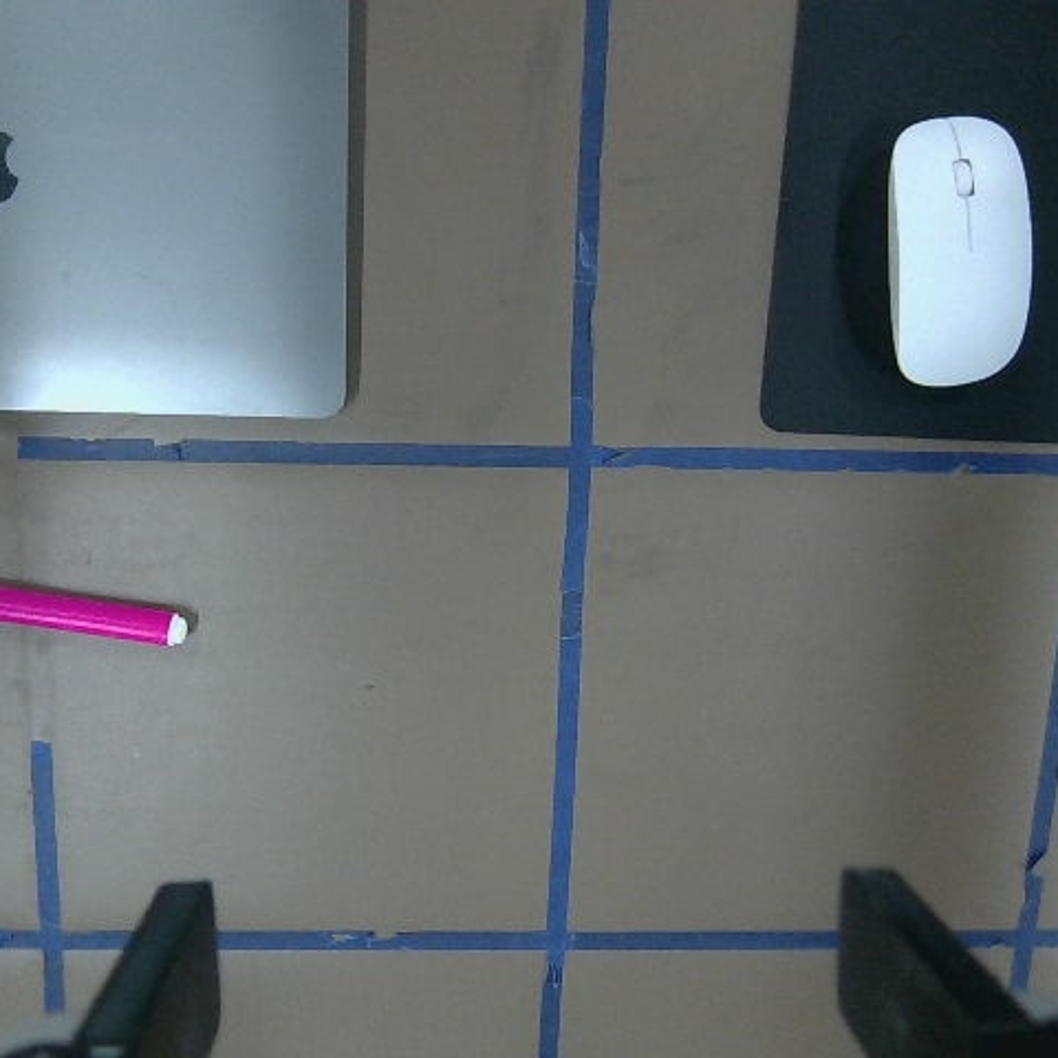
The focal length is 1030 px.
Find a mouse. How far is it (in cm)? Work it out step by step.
Location: (957, 186)
Opposite edges: (961, 117), (961, 384)
Apparent size = 384 - 117 = 267 px
Real size: about 11.2 cm
Distance from the camera = focal length * real size / apparent size = 1030 * 11.2 / 267 = 43.2 cm
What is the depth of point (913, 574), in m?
0.48
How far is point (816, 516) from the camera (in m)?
0.47
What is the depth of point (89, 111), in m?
0.43
